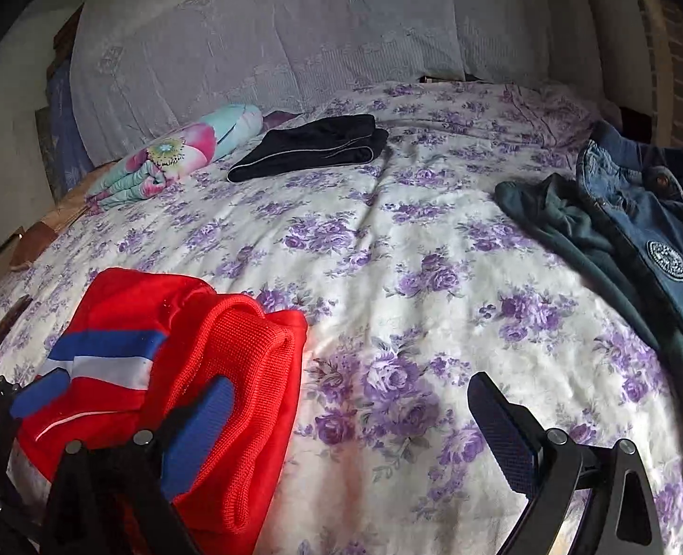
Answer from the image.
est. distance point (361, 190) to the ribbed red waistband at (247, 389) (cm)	28.0
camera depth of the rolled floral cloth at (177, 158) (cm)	50.0
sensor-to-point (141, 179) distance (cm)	50.6
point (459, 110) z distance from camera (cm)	52.9
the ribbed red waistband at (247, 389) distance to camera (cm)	10.4
